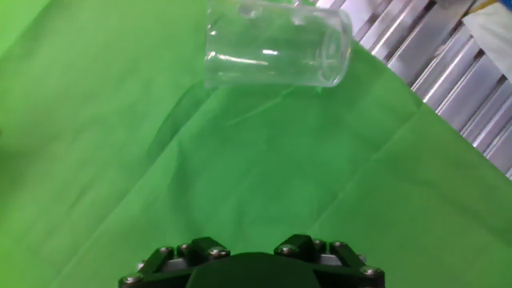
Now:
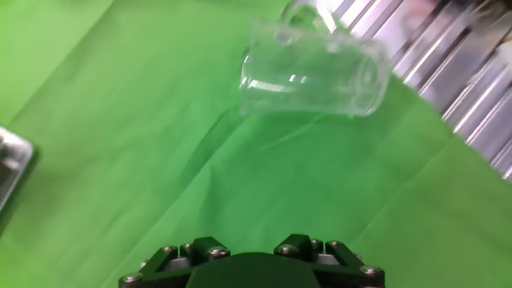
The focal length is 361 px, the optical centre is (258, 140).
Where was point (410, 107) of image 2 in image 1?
[377, 79]
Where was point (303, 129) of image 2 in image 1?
[272, 102]
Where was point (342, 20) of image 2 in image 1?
out of view
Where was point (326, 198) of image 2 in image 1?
[296, 171]
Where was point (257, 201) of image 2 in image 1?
[226, 176]
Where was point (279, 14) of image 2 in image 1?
out of view
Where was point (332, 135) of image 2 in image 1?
[301, 108]
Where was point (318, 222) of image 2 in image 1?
[287, 194]
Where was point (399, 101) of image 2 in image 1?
[367, 73]
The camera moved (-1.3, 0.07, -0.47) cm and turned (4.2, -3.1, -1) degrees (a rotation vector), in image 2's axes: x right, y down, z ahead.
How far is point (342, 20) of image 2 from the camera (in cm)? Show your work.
In image 1: out of view, so can't triangulate
Estimated depth ≈ 39.0 cm
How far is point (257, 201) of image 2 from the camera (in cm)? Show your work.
In image 1: (226, 176)
Lens distortion: small
Without the rotation = (226, 176) rotated by (-4.2, 3.1, 1) degrees = (245, 202)
Shift in x = 245 − 257 = -12 px
Pixels from centre = 245 − 258 = -13 px
Depth = (focal length × move right − pixels from centre × move ahead) ÷ shift = (361 × (-1.3) − (-13) × (-0.47)) ÷ (-12) = (-469.3 − 6.11) ÷ (-12) = -475.41 ÷ (-12) = 39.6 cm
